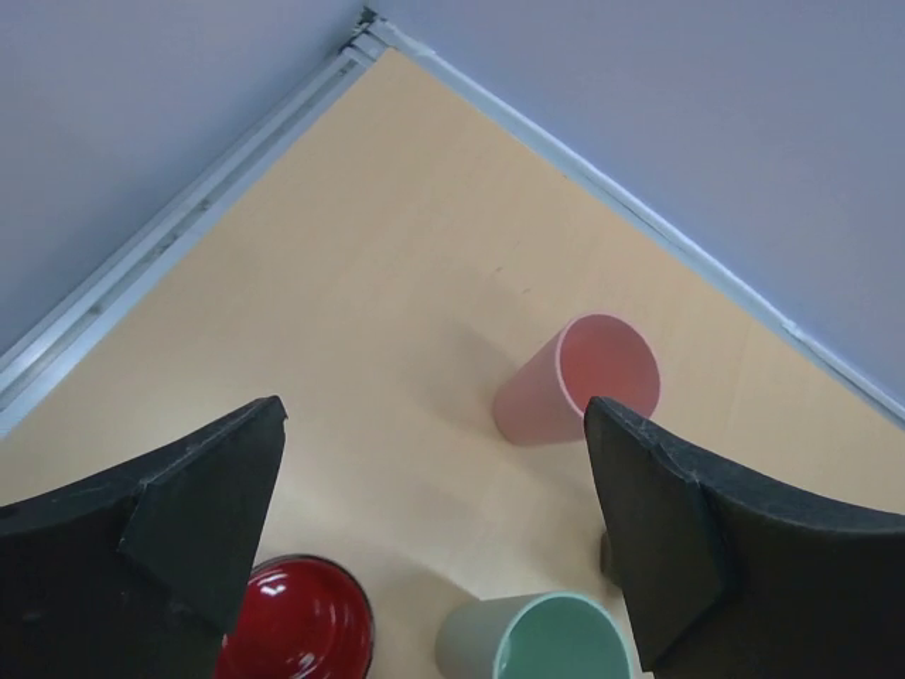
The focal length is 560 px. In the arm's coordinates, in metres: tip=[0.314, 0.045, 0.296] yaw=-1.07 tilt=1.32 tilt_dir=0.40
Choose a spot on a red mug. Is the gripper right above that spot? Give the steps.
Red mug: at (297, 623)
Spot straight below the gripper: (305, 520)
Gap right in the picture ≈ -0.006 m
Gap up in the picture ≈ -0.062 m
Picture right, in the arm's axes = (cos(yaw), sin(yaw)) = (cos(-1.07), sin(-1.07)) = (0.480, -0.877)
Picture up, in the arm's axes = (-sin(yaw), cos(yaw)) = (0.877, 0.480)
Move = gap right × picture right + gap up × picture up = -0.006 × (0.480, -0.877) + (-0.062) × (0.877, 0.480) = (-0.057, -0.024) m
Target = tip + move = (0.314, 0.045) + (-0.057, -0.024) = (0.257, 0.021) m
Distance to move = √((-0.057)² + (-0.024)²) = 0.062 m
Lined up (within 0.02 m)? 0.062 ≥ 0.02, so no
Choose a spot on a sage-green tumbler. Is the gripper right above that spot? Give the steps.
Sage-green tumbler: at (545, 644)
Spot straight below the gripper: (305, 520)
Gap right in the picture ≈ 0.151 m
Gap up in the picture ≈ -0.078 m
Picture right, in the arm's axes = (cos(yaw), sin(yaw)) = (cos(-1.07), sin(-1.07)) = (0.480, -0.877)
Picture up, in the arm's axes = (-sin(yaw), cos(yaw)) = (0.877, 0.480)
Move = gap right × picture right + gap up × picture up = 0.151 × (0.480, -0.877) + (-0.078) × (0.877, 0.480) = (0.004, -0.170) m
Target = tip + move = (0.314, 0.045) + (0.004, -0.170) = (0.318, -0.125) m
Distance to move = √(0.004² + (-0.170)²) = 0.170 m
Lined up (within 0.02 m)? 0.170 ≥ 0.02, so no
